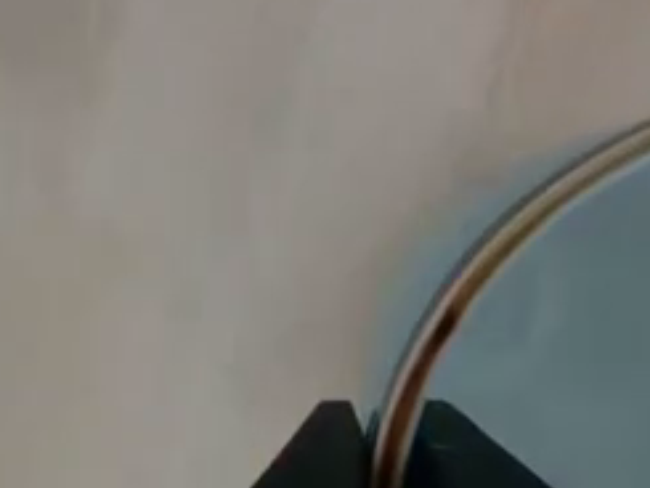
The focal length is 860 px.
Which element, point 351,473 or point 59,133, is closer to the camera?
point 351,473

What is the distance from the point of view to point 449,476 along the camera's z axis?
0.266 ft

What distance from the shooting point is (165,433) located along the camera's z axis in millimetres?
216

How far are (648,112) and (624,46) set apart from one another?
16mm

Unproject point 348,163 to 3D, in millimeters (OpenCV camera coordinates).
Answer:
(5, -19, 210)

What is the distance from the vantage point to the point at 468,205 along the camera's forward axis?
0.678ft

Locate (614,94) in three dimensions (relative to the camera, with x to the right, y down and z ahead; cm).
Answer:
(6.6, -3.4, 20.2)

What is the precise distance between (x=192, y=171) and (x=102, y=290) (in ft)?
0.13

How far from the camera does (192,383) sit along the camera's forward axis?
0.21 m

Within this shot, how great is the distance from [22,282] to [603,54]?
154 mm

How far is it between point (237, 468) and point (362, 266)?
0.06 metres

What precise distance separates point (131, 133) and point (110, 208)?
1.9cm

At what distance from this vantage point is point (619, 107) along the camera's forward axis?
20.2 centimetres

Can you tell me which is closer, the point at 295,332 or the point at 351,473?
the point at 351,473

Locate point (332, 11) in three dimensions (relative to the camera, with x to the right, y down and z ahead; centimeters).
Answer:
(0.2, -5.6, 21.1)

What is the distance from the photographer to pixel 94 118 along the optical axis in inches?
8.59

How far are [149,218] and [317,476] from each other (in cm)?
14.5

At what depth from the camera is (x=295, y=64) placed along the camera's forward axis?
0.21m

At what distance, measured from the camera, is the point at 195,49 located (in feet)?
0.70

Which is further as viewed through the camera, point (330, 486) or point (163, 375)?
point (163, 375)

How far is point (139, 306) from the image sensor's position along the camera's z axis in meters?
0.22
